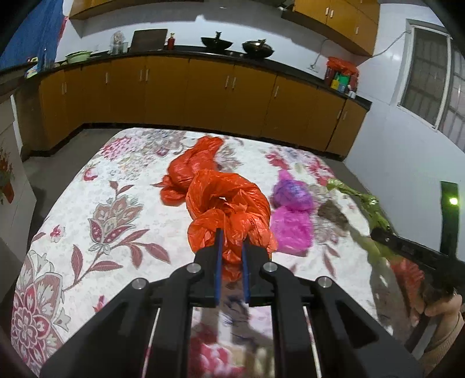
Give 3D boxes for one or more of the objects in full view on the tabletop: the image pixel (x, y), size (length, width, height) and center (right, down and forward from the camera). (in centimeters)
1. pink plastic bag: [293, 231], [5.6, 4.8, 2.7], [7.3, 5.4, 21.2] cm

